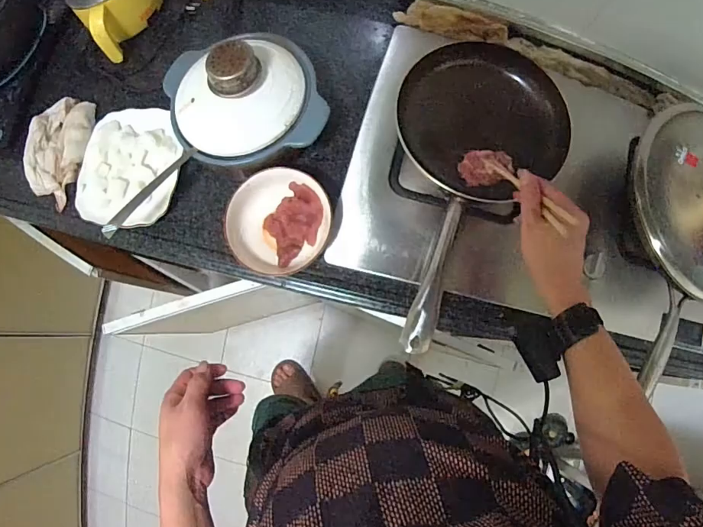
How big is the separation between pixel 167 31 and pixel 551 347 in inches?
33.79

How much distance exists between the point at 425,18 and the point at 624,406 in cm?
68.8

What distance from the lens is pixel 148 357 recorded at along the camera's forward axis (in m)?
1.422

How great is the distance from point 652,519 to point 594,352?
0.208m

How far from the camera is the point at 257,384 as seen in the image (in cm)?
137.7

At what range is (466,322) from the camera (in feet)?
2.298

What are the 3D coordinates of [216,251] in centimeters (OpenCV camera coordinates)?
(-21.1, -1.9, 70.9)

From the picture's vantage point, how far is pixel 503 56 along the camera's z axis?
0.655 m

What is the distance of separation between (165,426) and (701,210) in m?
0.748

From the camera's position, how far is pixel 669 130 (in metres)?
0.568

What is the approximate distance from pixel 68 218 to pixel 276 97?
0.450 meters

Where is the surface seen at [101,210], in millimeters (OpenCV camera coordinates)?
(-436, -94, 721)

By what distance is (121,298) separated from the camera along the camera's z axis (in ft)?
4.497

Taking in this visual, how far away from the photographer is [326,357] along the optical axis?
141.8 cm

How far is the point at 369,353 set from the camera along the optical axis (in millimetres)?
1432

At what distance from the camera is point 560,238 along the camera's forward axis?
474 millimetres

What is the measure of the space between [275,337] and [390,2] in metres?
1.034

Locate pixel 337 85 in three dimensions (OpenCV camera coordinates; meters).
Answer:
(-0.033, -0.297, 0.748)
